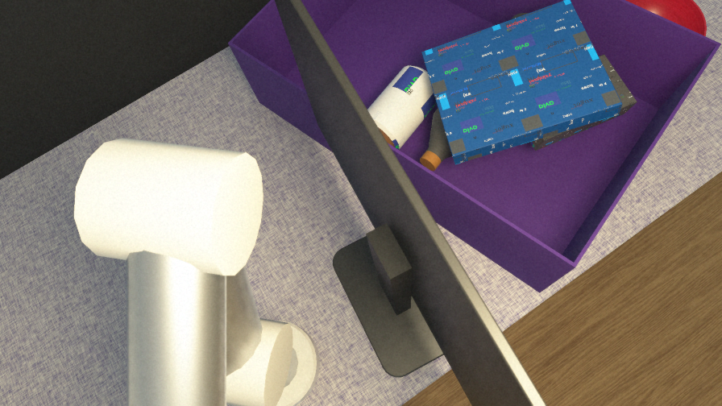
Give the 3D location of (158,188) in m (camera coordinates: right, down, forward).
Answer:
(-0.143, -0.010, 0.336)

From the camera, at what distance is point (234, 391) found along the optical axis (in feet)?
1.651

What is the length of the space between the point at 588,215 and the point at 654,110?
0.239m

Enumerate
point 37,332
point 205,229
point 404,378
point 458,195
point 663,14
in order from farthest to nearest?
point 663,14, point 37,332, point 404,378, point 458,195, point 205,229

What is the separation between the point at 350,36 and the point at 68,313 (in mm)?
709

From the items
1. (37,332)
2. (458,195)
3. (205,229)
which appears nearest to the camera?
(205,229)

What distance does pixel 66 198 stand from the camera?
0.875 metres

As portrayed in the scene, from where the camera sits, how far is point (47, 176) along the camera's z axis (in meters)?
0.897

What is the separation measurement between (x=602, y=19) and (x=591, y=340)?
0.969 m

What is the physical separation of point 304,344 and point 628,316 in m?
1.110

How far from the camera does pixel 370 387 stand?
0.712m

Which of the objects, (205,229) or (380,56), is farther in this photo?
(380,56)

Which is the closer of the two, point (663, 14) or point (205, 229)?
point (205, 229)

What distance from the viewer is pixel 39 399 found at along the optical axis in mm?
750

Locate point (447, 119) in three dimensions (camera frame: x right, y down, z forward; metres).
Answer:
(0.128, -0.123, 0.706)

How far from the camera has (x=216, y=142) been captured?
34.96 inches

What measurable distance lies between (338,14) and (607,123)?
54.2cm

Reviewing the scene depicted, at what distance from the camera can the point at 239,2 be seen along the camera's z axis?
116.8 centimetres

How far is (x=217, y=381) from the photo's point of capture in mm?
376

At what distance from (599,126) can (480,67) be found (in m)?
0.263

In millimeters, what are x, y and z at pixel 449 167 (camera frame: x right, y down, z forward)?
(152, -62, 823)

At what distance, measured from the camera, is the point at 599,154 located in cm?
80.6

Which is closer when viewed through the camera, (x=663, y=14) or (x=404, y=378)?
(x=404, y=378)
